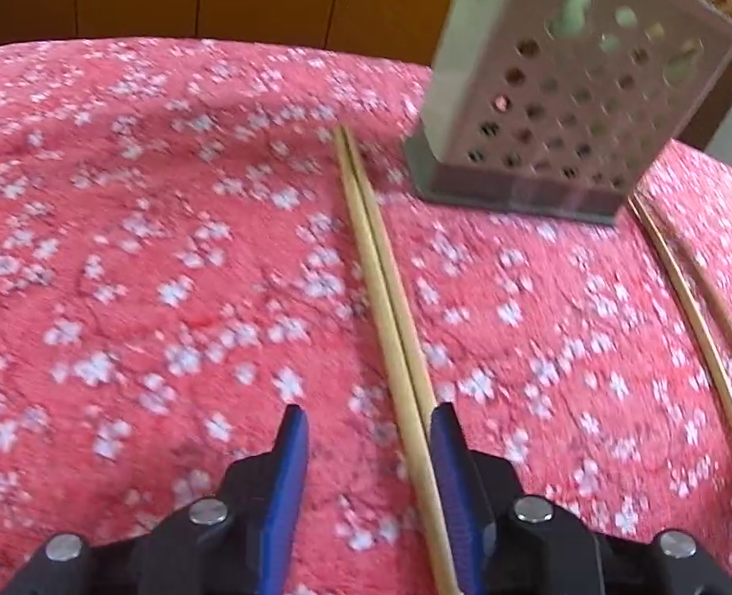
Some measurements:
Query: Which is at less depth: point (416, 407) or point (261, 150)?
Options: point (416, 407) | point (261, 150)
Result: point (416, 407)
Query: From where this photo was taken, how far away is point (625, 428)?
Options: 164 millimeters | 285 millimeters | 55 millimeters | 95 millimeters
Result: 164 millimeters
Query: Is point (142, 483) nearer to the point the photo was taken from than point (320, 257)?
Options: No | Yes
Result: Yes
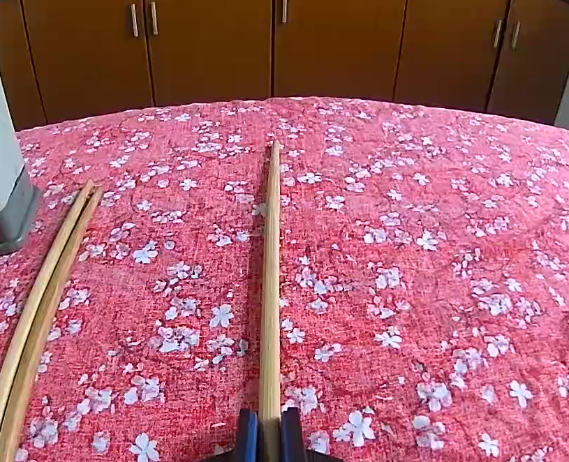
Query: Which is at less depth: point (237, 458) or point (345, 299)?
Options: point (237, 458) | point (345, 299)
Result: point (237, 458)
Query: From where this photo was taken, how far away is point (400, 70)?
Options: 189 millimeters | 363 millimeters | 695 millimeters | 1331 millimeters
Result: 1331 millimeters
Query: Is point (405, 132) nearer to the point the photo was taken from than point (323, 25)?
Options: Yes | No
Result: Yes
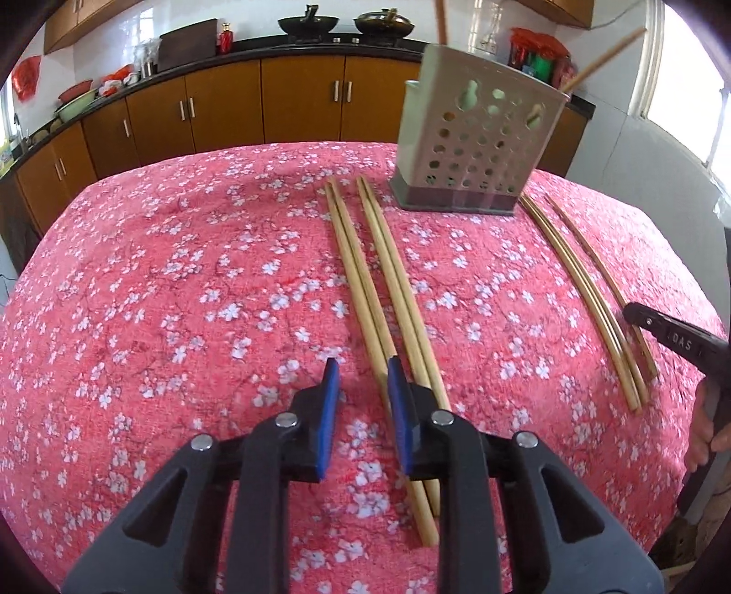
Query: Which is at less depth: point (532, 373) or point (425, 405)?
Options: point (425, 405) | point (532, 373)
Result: point (425, 405)
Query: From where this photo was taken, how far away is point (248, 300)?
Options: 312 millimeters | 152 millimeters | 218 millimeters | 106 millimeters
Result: 152 millimeters
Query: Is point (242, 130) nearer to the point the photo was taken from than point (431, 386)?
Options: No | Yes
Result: No
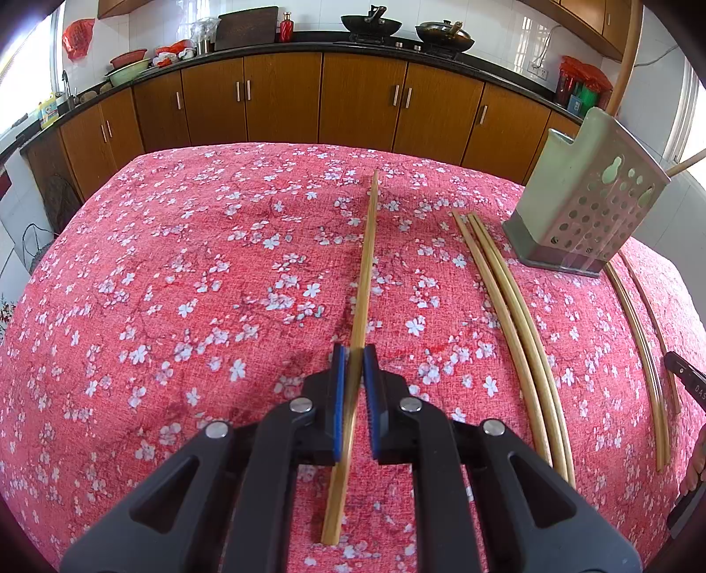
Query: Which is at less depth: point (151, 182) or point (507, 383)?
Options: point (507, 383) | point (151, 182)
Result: point (507, 383)
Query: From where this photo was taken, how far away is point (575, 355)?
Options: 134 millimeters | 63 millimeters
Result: 134 millimeters
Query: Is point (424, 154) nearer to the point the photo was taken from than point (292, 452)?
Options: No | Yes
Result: No
